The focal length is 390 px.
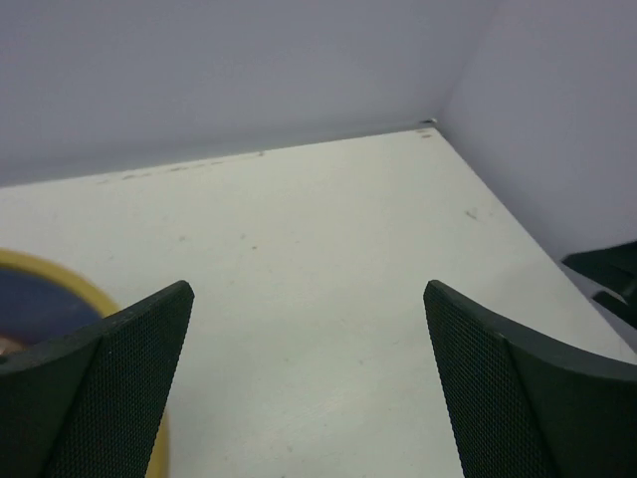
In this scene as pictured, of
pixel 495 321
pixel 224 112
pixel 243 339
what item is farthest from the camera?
pixel 224 112

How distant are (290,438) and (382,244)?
13.46 inches

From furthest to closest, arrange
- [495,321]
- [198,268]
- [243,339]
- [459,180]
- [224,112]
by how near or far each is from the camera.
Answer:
[459,180]
[224,112]
[198,268]
[243,339]
[495,321]

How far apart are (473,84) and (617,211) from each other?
1.308ft

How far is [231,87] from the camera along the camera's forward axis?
638 mm

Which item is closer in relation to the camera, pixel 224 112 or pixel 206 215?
pixel 206 215

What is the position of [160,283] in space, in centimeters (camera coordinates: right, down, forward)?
(-22.5, 5.6, 52.9)

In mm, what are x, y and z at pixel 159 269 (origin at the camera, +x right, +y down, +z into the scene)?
(-231, 38, 541)

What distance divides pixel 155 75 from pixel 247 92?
15.0 cm

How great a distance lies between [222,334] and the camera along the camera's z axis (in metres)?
0.508

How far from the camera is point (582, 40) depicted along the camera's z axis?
0.656 meters

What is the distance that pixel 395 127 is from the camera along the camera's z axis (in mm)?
917

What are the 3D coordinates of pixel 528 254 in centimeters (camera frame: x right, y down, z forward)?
(38.9, 2.3, 73.8)

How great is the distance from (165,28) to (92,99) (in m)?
0.148

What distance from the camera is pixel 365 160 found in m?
0.790

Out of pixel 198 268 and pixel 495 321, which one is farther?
pixel 198 268

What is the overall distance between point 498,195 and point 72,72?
817mm

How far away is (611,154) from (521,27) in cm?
29.9

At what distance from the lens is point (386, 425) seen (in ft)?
1.595

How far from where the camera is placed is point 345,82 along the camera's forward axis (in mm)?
741

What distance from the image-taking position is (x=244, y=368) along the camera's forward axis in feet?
1.599

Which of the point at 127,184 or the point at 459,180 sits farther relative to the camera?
the point at 459,180

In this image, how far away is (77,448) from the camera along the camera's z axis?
0.082m
